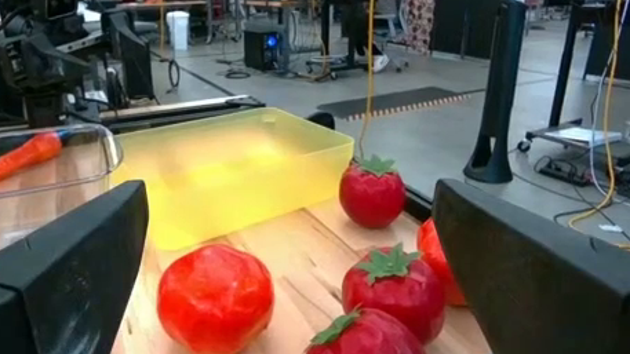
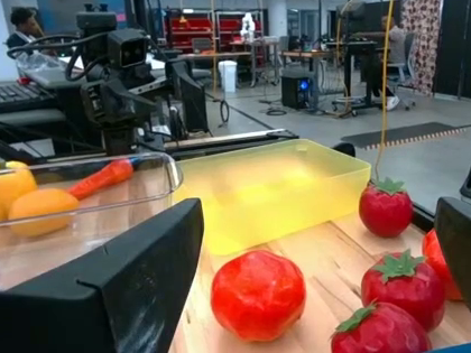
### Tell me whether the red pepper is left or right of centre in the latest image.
left

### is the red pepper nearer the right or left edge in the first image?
left

